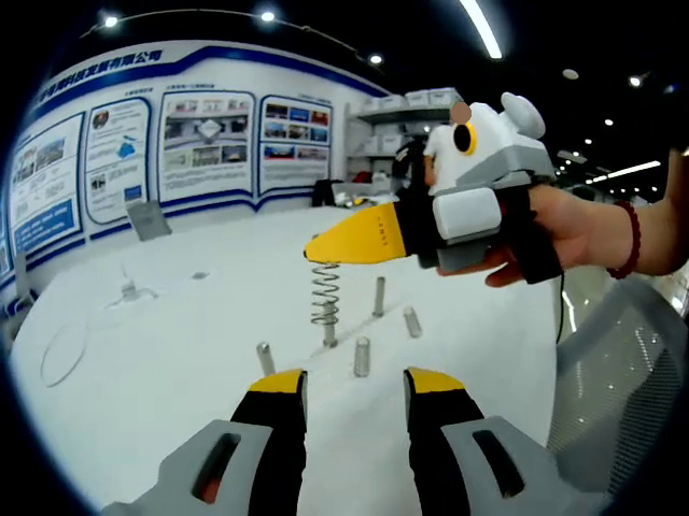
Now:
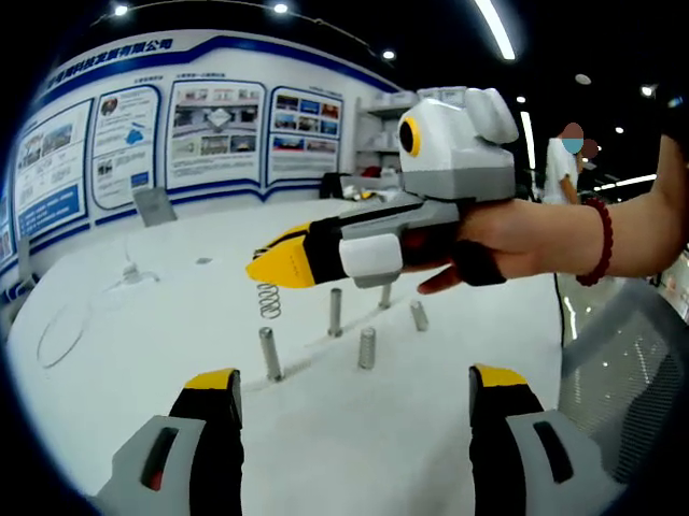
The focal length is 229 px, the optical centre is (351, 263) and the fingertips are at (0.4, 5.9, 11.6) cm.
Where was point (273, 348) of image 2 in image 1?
[271, 362]
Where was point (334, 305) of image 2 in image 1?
[328, 317]
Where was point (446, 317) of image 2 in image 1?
[438, 322]
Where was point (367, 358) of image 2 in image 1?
[363, 367]
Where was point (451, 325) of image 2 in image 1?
[444, 329]
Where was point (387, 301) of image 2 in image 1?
[380, 310]
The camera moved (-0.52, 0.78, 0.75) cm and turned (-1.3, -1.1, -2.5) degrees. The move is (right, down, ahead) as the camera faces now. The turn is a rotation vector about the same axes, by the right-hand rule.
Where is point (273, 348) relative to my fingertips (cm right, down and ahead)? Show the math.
Match in image 1: (271, 362)
Lens distortion: too large to triangulate
Depth by eye ≈ 16.9 cm
Right of the camera ≈ -6.3 cm
Down from the camera ≈ 6.9 cm
Offset = (right, down, depth) − fingertips = (-6.3, 6.9, 16.9) − (0.4, 5.9, 11.6) = (-6.7, 1.0, 5.3) cm
If I closed now, would that point be between the fingertips? no
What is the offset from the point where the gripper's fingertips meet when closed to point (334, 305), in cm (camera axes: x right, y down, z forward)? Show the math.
Match in image 1: (328, 317)
Lens distortion: small
Corrected for the turn = (328, 317) rotated by (1.3, 1.1, 2.5) degrees = (330, 311)
Disparity in y = 311 − 305 = 6 px, too small to triangulate
Depth by eye ≈ 23.4 cm
Right of the camera = (x − centre x) × depth / focal length = (334 − 351) × 23.4 / 229 = -1.7 cm
Down from the camera = (y − centre y) × depth / focal length = (305 − 263) × 23.4 / 229 = 4.3 cm
Offset = (right, down, depth) − fingertips = (-1.7, 4.3, 23.4) − (0.4, 5.9, 11.6) = (-2.1, -1.6, 11.8) cm
If I closed now, would that point be between the fingertips? no
